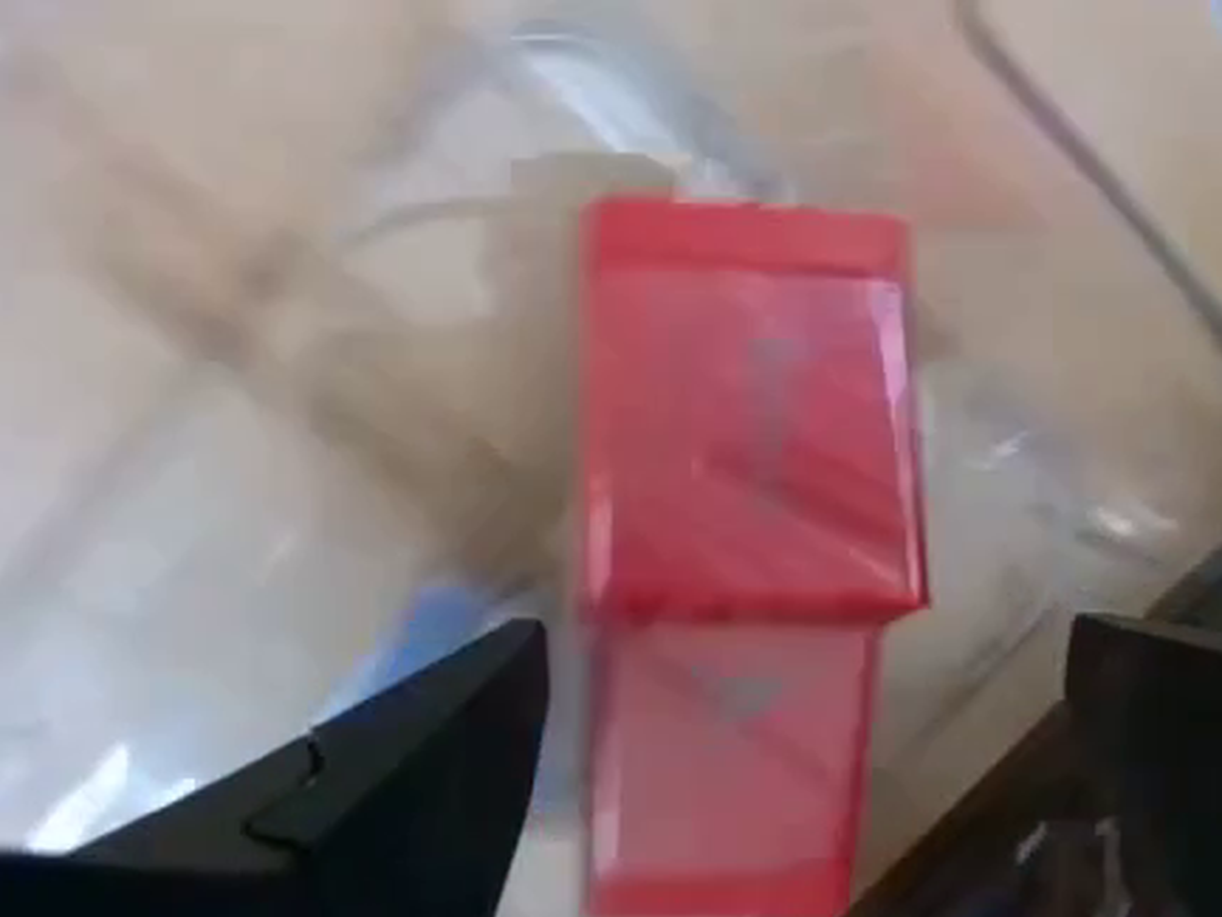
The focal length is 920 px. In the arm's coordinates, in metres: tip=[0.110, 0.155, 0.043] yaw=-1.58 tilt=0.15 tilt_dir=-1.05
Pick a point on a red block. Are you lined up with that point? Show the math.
Red block: pixel (752, 410)
Where the gripper would land: (789, 593)
Error right in the picture ≈ -0.004 m
Error up in the picture ≈ 0.025 m
Picture right, in the arm's axes = (cos(yaw), sin(yaw)) = (cos(-1.58), sin(-1.58)) = (-0.009, -1.000)
Picture up, in the arm's axes = (-sin(yaw), cos(yaw)) = (1.000, -0.009)
Move = error right × picture right + error up × picture up = -0.004 × (-0.009, -1.000) + 0.025 × (1.000, -0.009) = (0.025, 0.004) m
New position = tip + move = (0.110, 0.155) + (0.025, 0.004) = (0.135, 0.159) m
Length of the move = √(0.025² + 0.004²) = 0.025 m
Lined up (within 0.02 m)? 0.025 ≥ 0.02, so no
